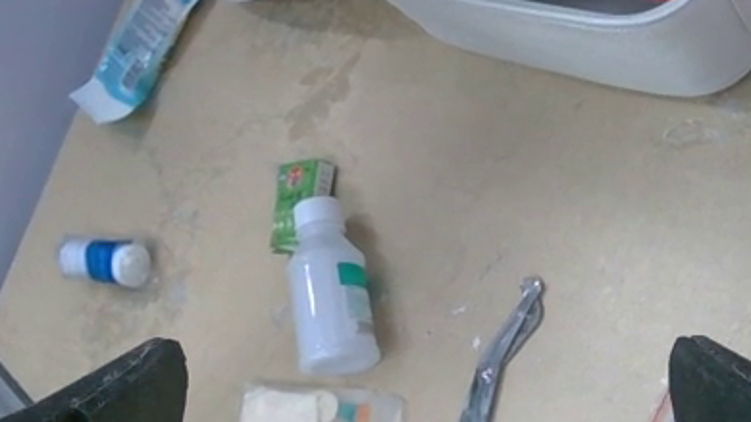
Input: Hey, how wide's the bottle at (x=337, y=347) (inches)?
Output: 1.7 in
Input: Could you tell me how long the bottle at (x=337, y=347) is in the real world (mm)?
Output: 105 mm
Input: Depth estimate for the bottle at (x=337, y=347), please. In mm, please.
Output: 452 mm
